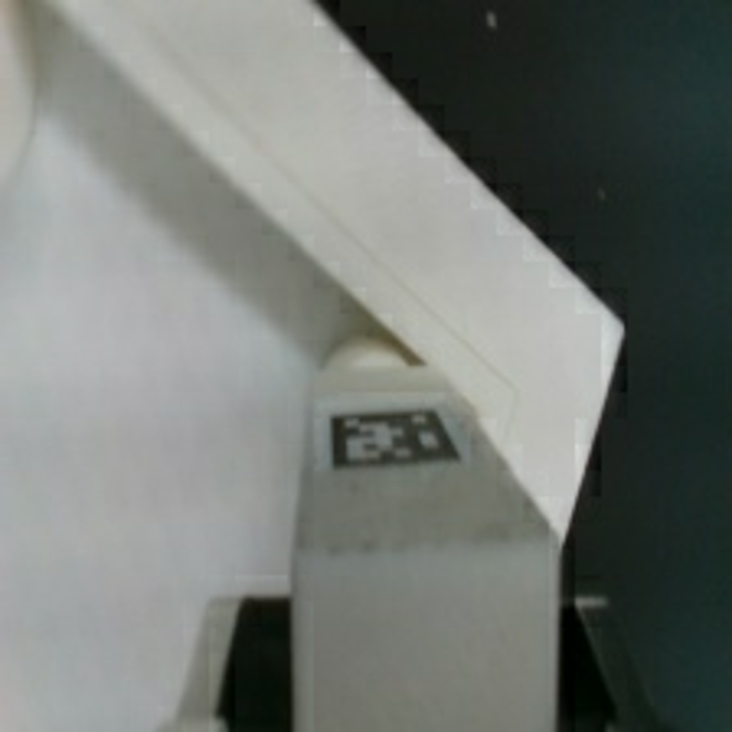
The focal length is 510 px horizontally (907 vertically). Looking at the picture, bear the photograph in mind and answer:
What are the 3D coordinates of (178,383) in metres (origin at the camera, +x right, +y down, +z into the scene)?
(-0.053, 0.004, 0.141)

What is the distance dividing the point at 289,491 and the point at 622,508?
10.0 cm

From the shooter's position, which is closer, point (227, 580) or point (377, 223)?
point (377, 223)

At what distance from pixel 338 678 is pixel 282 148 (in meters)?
0.072

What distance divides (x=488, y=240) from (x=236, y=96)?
0.059 metres

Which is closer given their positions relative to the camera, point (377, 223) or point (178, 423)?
point (377, 223)

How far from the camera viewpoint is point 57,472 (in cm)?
13.9

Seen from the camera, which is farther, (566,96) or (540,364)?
(566,96)

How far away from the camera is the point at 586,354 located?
0.404ft

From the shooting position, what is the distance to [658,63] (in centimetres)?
15.0

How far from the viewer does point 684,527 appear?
160 millimetres

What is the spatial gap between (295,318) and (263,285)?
10 mm

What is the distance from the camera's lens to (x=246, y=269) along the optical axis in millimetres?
140

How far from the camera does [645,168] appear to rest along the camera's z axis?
0.152 m

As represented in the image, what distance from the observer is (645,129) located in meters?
0.151

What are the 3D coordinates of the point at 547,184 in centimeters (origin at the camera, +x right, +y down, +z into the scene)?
(5.1, -2.9, 15.0)

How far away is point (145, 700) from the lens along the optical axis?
0.476 ft
